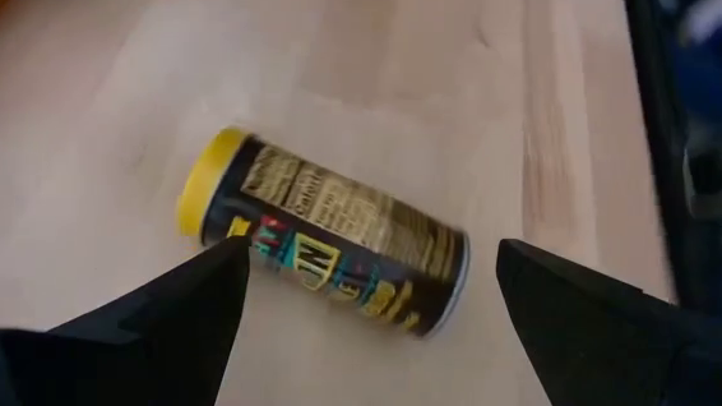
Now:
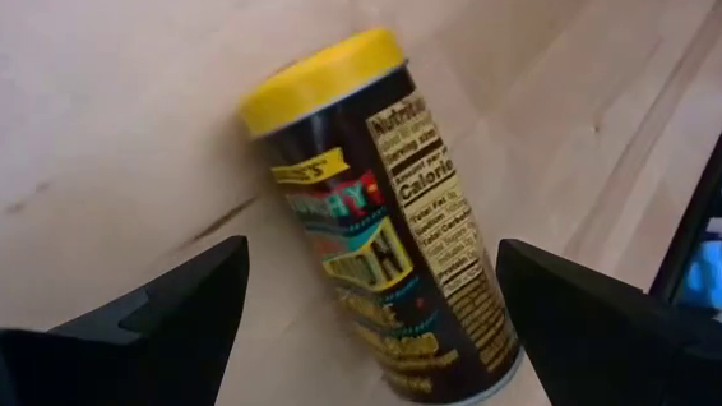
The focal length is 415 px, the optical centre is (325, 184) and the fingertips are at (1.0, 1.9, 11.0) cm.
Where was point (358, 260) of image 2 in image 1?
[301, 270]
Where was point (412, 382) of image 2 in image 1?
[406, 322]
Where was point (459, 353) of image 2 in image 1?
[412, 280]
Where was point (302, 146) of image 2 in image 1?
[217, 228]
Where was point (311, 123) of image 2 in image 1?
[211, 214]
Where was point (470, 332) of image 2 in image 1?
[410, 262]
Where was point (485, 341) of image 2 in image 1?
[427, 261]
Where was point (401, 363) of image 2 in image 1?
[387, 315]
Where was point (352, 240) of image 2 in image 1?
[286, 261]
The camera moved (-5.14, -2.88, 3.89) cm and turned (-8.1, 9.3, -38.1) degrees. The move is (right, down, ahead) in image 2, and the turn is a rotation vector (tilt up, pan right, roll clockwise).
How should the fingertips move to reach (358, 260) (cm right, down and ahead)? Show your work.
Same point in image 1: (301, 270)
Lens distortion: small
Without the rotation = (301, 270) rotated by (8.1, -9.3, 38.1) degrees = (207, 161)
Shift in x = 207 - 358 = -151 px
Pixels from centre = 207 - 325 = -118 px
Depth = (focal length * move right - pixels from centre * move ahead) / shift = (415 * (-5.14) - (-118) * 3.89) / (-151) = (-2133.1 - (-459.02)) / (-151) = -1674.08 / (-151) = 11.1 cm
Right of the camera = (x - centre x) * depth / focal length = (358 - 325) * 11.1 / 415 = 0.9 cm
Down from the camera = (y - centre y) * depth / focal length = (260 - 184) * 11.1 / 415 = 2.0 cm
Offset = (right, down, depth) - fingertips = (0.9, 2.0, 11.1) - (1.0, 1.9, 11.0) = (-0.1, 0.1, 0.1) cm
Would the fingertips close on that exact spot? yes
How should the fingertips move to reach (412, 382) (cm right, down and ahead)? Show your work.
Same point in image 1: (406, 322)
Lens distortion: small
Without the rotation = (406, 322) rotated by (8.1, -9.3, 38.1) degrees = (261, 261)
Shift in x = 261 - 412 = -151 px
Pixels from centre = 261 - 325 = -64 px
Depth = (focal length * move right - pixels from centre * move ahead) / shift = (415 * (-5.14) - (-64) * 3.89) / (-151) = (-2133.1 - (-248.96)) / (-151) = -1884.14 / (-151) = 12.5 cm
Right of the camera = (x - centre x) * depth / focal length = (412 - 325) * 12.5 / 415 = 2.6 cm
Down from the camera = (y - centre y) * depth / focal length = (382 - 184) * 12.5 / 415 = 6.0 cm
Offset = (right, down, depth) - fingertips = (2.6, 6.0, 12.5) - (1.0, 1.9, 11.0) = (1.6, 4.1, 1.5) cm
Would the fingertips close on that exact spot? no
